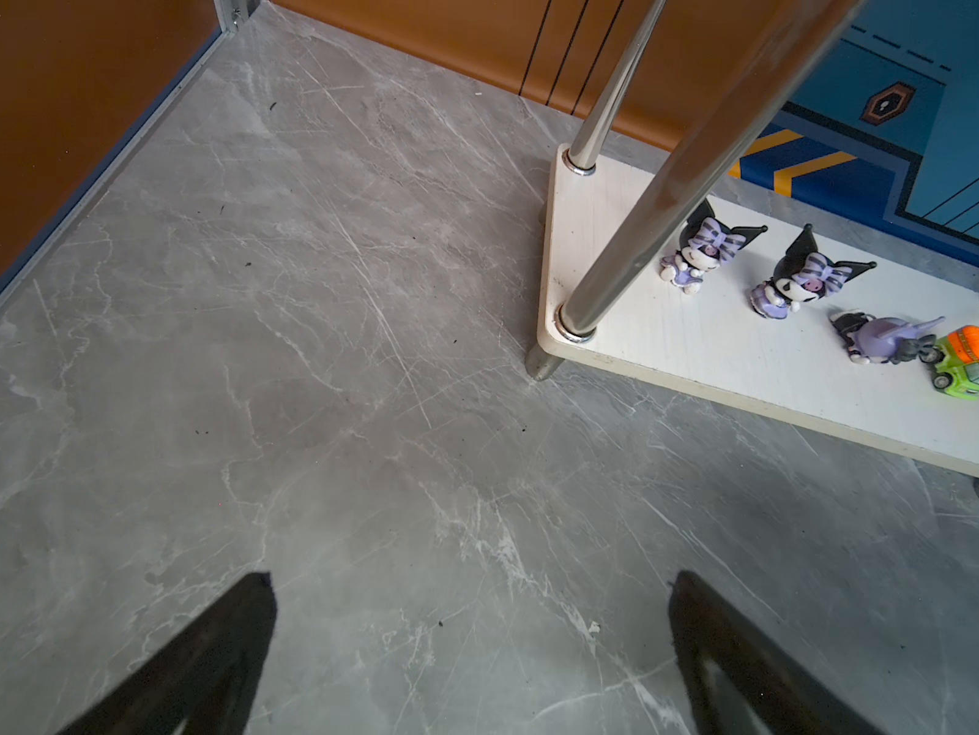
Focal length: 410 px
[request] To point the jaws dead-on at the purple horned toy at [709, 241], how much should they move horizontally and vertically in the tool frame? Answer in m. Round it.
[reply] 0.16 m to the right / 0.03 m up
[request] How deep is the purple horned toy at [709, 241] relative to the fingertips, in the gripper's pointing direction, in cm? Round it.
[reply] approximately 22 cm
